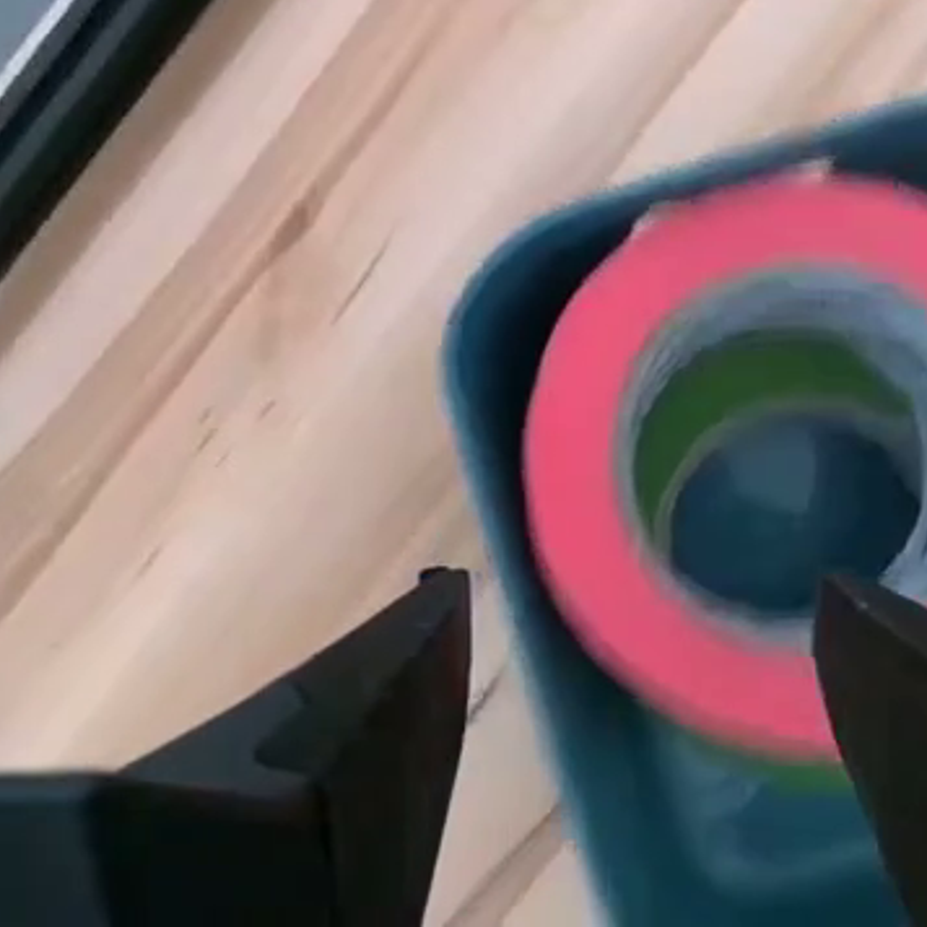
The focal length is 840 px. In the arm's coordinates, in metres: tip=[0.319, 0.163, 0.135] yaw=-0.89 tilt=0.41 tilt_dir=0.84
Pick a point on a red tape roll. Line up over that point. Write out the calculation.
Red tape roll: pixel (725, 681)
Going straight down, the gripper lands at: (645, 579)
Error right in the image ~ 0.016 m
Error up in the image ~ -0.021 m
Image right, in the arm's axes = (cos(yaw), sin(yaw)) = (cos(-0.89), sin(-0.89)) = (0.629, -0.777)
Image up, in the arm's axes = (-sin(yaw), cos(yaw)) = (0.777, 0.629)
Move = error right * image right + error up * image up = 0.016 * (0.629, -0.777) + (-0.021) * (0.777, 0.629) = (-0.006, -0.026) m
Target = tip + move = (0.319, 0.163) + (-0.006, -0.026) = (0.313, 0.137) m
Distance to move = sqrt((-0.006)**2 + (-0.026)**2) = 0.027 m
Already lined up (within 0.02 m)? 0.027 >= 0.02, so no
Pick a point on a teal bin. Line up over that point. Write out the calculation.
Teal bin: pixel (717, 847)
Going straight down, the gripper lands at: (645, 579)
Error right in the image ~ 0.022 m
Error up in the image ~ -0.084 m
Image right, in the arm's axes = (cos(yaw), sin(yaw)) = (cos(-0.89), sin(-0.89)) = (0.629, -0.777)
Image up, in the arm's axes = (-sin(yaw), cos(yaw)) = (0.777, 0.629)
Move = error right * image right + error up * image up = 0.022 * (0.629, -0.777) + (-0.084) * (0.777, 0.629) = (-0.051, -0.070) m
Target = tip + move = (0.319, 0.163) + (-0.051, -0.070) = (0.268, 0.093) m
Distance to move = sqrt((-0.051)**2 + (-0.070)**2) = 0.087 m
Already lined up (within 0.02 m)? 0.087 >= 0.02, so no
